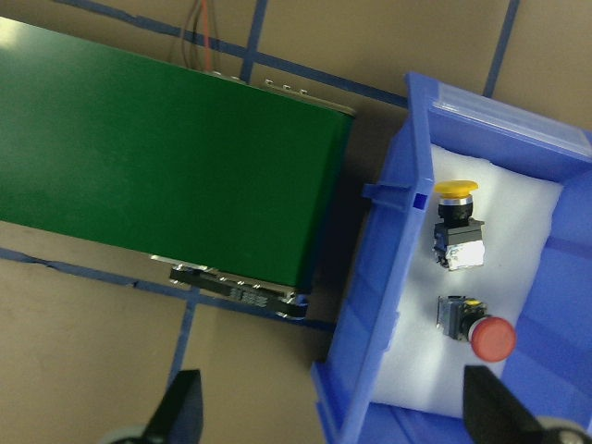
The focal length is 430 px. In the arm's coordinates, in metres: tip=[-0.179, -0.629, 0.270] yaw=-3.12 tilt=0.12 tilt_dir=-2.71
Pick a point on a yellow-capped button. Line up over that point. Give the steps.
Yellow-capped button: pixel (450, 189)
Where the gripper would land: (286, 277)
Offset right in the picture ≈ 0.147 m
Offset up in the picture ≈ 0.070 m
Picture right, in the arm's axes = (cos(yaw), sin(yaw)) = (cos(-3.12), sin(-3.12)) = (-1.000, -0.022)
Picture up, in the arm's axes = (-sin(yaw), cos(yaw)) = (0.022, -1.000)
Move = offset right · picture right + offset up · picture up = 0.147 · (-1.000, -0.022) + 0.070 · (0.022, -1.000) = (-0.145, -0.073) m
New position = tip + move = (-0.179, -0.629) + (-0.145, -0.073) = (-0.324, -0.702) m
Length of the move = √((-0.145)² + (-0.073)²) = 0.162 m
Lined up to begin with (within 0.02 m)? 0.162 ≥ 0.02, so no
